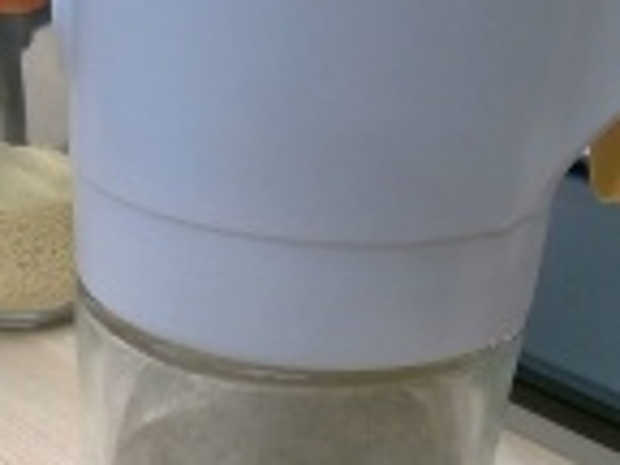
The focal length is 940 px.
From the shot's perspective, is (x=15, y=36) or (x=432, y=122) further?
(x=15, y=36)

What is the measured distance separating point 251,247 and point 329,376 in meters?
0.019

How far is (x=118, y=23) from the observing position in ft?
0.352

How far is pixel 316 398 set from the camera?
0.381ft

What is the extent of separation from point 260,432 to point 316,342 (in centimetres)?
1.5

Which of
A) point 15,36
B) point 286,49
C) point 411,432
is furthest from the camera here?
point 15,36

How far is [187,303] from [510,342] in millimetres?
45

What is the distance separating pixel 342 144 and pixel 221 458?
0.045m

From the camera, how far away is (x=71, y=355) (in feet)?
0.917

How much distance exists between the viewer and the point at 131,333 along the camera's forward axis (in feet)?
0.396

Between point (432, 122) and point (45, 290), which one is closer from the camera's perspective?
point (432, 122)

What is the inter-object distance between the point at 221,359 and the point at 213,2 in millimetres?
42

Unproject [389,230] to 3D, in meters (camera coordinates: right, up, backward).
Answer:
(0.009, 0.000, -0.108)

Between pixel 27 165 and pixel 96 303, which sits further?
pixel 27 165

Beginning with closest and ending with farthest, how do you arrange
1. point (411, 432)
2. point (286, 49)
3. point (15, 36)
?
point (286, 49) → point (411, 432) → point (15, 36)

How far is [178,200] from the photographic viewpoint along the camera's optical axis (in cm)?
10.9

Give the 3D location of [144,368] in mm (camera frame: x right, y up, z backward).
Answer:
(-22, -18, -122)

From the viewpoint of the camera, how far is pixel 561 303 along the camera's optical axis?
303mm

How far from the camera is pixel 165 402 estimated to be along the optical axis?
121mm

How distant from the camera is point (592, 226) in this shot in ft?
1.185

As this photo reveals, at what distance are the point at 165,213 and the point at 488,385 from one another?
0.166 feet

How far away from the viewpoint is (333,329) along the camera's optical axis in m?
0.112

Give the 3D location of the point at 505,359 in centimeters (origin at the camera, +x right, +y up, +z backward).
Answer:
(2.7, -1.8, -12.9)
